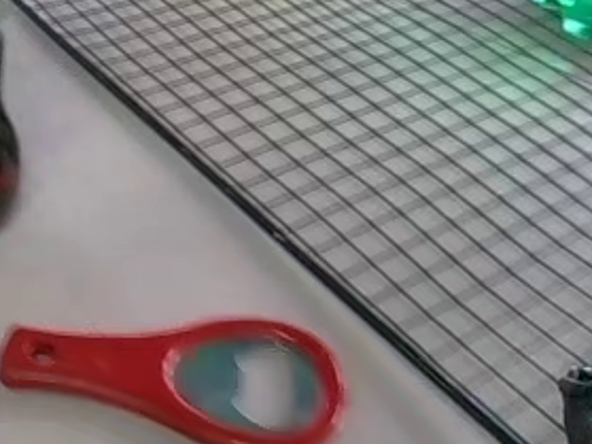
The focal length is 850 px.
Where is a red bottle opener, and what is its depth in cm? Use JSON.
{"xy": [179, 374], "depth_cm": 22.5}
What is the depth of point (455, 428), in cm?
22.0
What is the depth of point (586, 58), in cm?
34.7
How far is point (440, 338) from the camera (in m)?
0.236
